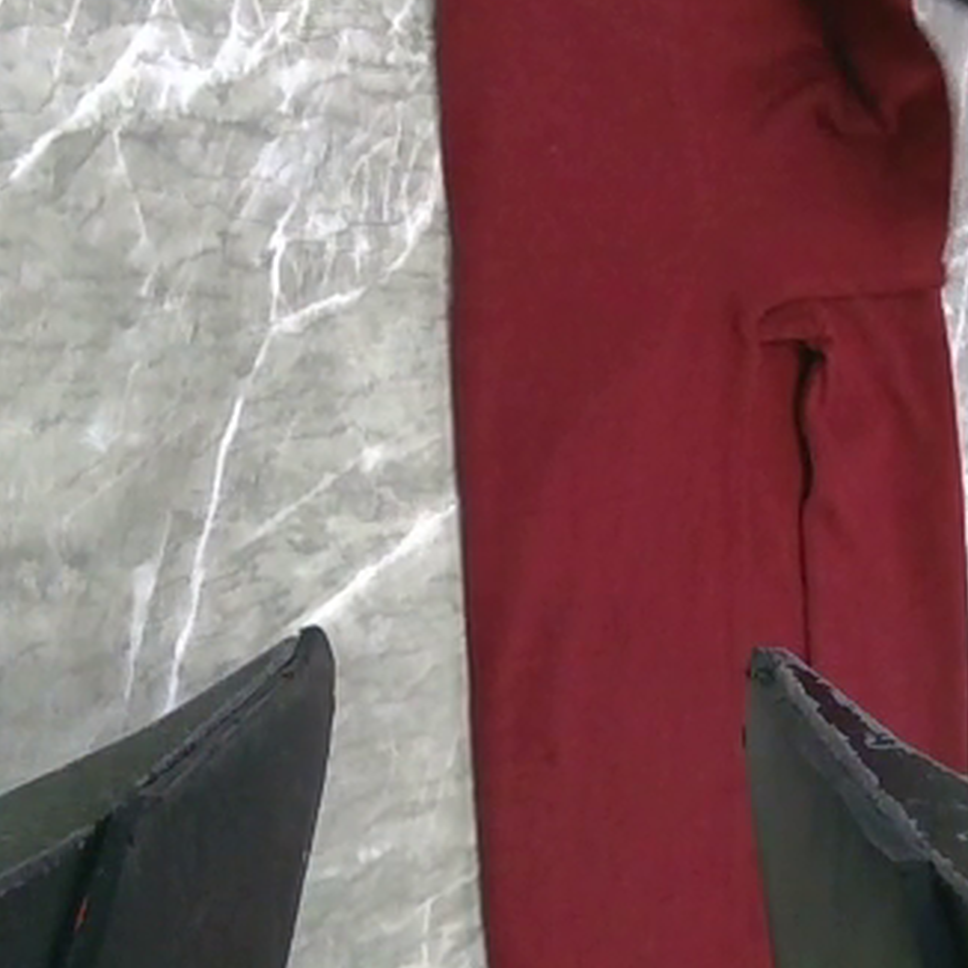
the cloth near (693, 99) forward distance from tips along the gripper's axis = 284 millimetres.
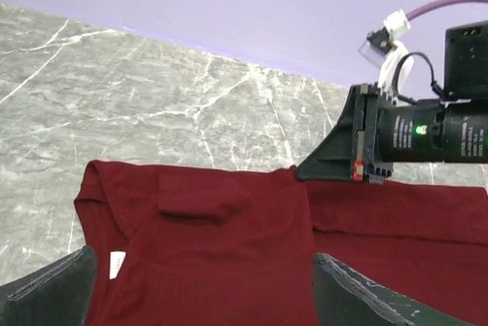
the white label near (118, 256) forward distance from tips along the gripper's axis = 139 millimetres.
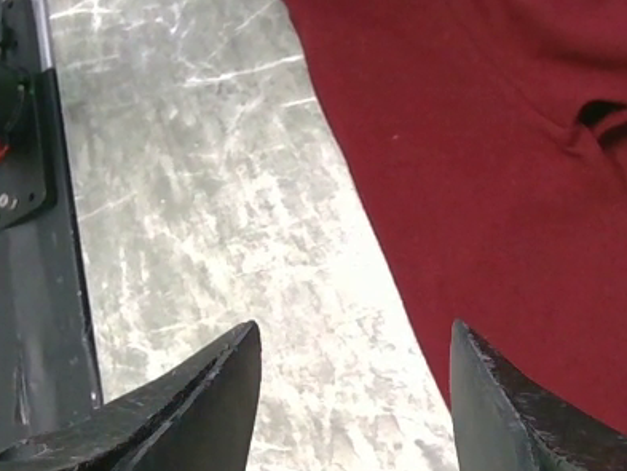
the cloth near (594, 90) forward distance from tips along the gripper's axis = 171 millimetres.
